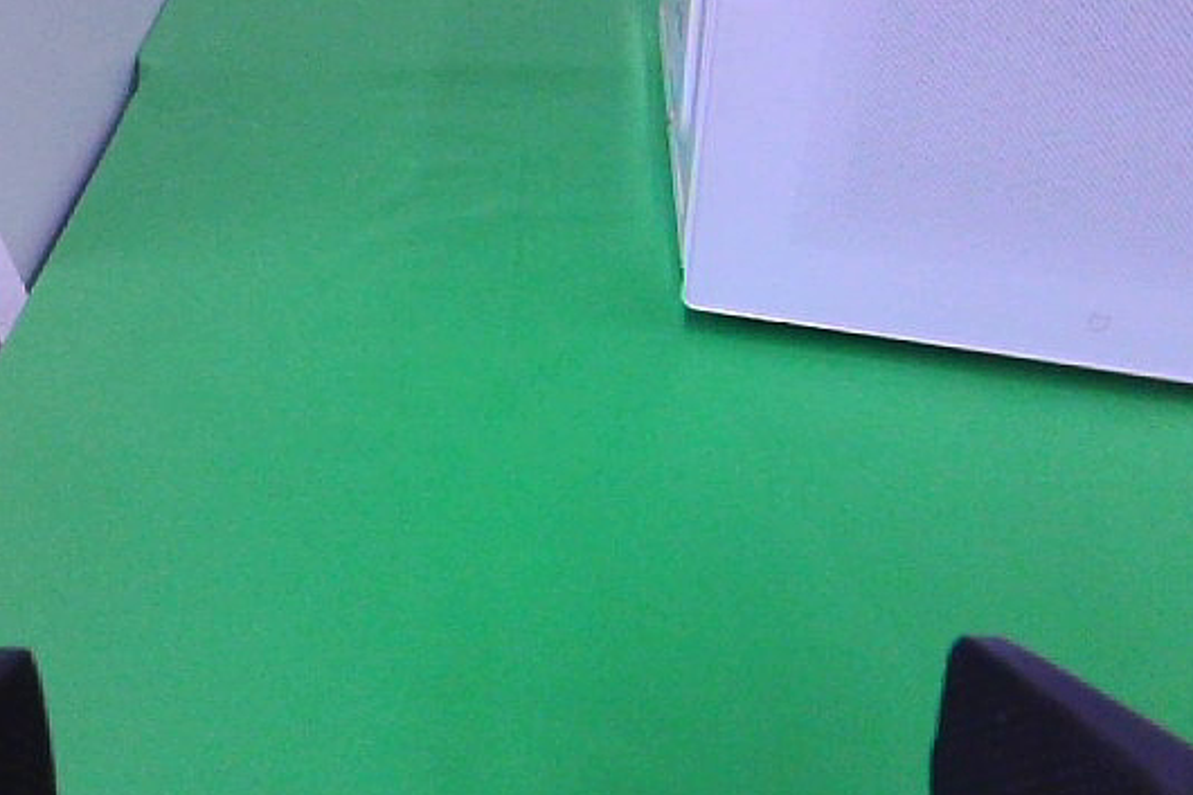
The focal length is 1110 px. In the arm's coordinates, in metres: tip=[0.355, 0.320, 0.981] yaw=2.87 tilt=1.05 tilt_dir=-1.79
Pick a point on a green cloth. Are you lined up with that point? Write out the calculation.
Green cloth: pixel (370, 505)
Where the gripper would land if lowered straight down: below the picture
Gap right in the picture: about -0.070 m
Gap up in the picture: about 0.226 m
Picture right, in the arm's axes = (cos(yaw), sin(yaw)) = (cos(2.87), sin(2.87)) = (-0.963, 0.268)
Picture up, in the arm's axes = (-sin(yaw), cos(yaw)) = (-0.268, -0.963)
Move = gap right * picture right + gap up * picture up = -0.070 * (-0.963, 0.268) + 0.226 * (-0.268, -0.963) = (0.007, -0.236) m
Goal = tip + move = (0.355, 0.320) + (0.007, -0.236) = (0.362, 0.084) m
Distance to move = sqrt(0.007^2 + (-0.236)^2) = 0.236 m
Lined up (within 0.02 m)? 0.236 >= 0.02, so no
